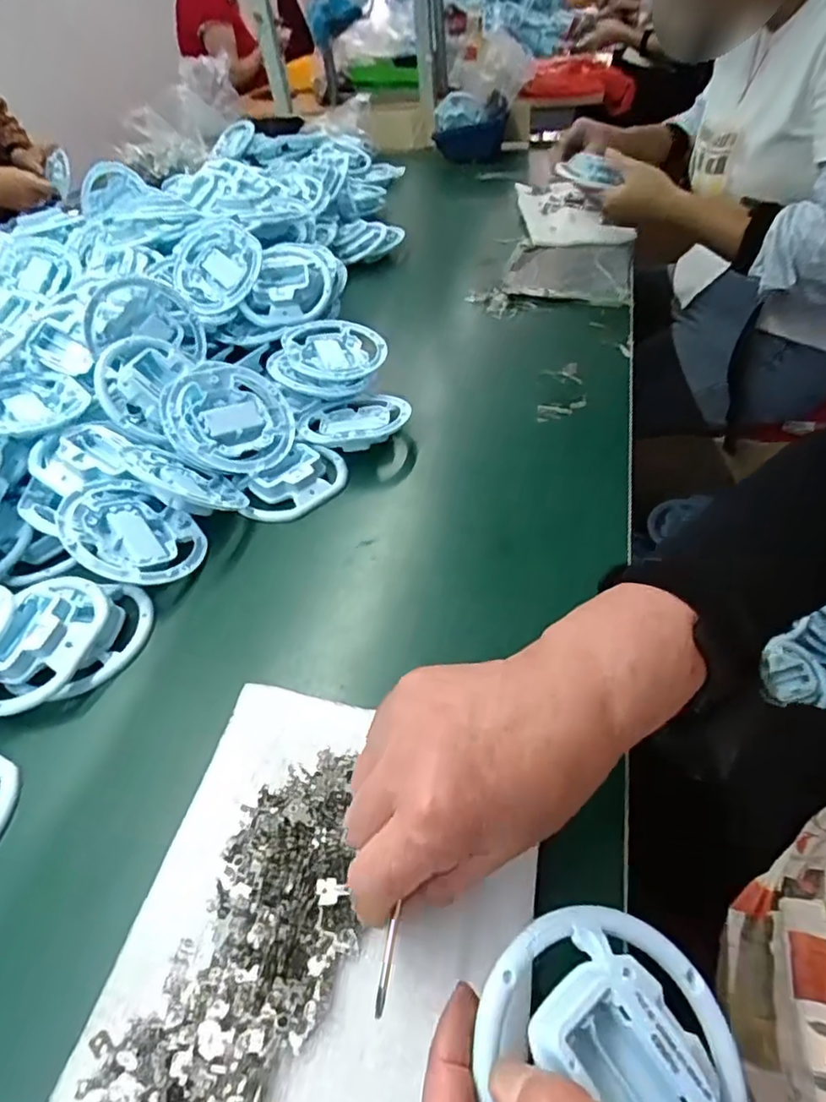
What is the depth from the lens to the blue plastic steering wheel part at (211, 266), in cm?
64.4
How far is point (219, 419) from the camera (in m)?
0.526
